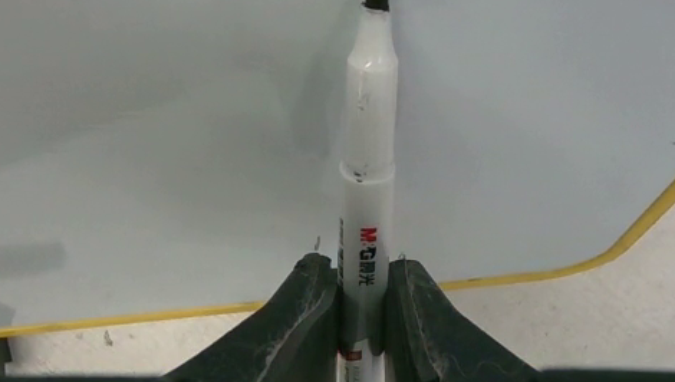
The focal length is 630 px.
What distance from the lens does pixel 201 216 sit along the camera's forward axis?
16.5 centimetres

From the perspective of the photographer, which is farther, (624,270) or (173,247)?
(624,270)

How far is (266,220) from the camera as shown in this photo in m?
0.169

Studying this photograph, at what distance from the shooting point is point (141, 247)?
0.591 feet

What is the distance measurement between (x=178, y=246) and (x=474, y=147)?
89mm

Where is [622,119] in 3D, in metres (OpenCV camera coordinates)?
(0.066, -0.017, 0.141)

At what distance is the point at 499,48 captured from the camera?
109mm

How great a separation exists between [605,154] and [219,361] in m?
0.115

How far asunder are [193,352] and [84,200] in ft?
0.398

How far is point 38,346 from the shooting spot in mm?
253

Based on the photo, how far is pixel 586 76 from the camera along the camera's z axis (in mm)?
122

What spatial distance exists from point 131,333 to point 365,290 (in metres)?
0.164

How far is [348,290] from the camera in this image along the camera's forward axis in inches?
4.73

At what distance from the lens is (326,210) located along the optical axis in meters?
0.168

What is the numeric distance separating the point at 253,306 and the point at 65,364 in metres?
0.088

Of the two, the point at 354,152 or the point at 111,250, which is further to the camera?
the point at 111,250

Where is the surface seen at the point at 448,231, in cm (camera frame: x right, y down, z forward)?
(3.3, 1.2, 18.5)

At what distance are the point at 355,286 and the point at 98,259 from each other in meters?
0.097

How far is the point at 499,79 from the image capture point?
0.118 metres

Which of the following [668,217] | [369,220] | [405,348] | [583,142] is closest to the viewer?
[405,348]

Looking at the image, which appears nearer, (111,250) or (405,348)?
(405,348)

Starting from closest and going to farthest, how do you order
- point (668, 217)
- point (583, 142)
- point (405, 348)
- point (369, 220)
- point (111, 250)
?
point (405, 348) < point (369, 220) < point (583, 142) < point (111, 250) < point (668, 217)

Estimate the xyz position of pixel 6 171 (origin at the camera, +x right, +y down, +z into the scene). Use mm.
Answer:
(-70, -4, 136)
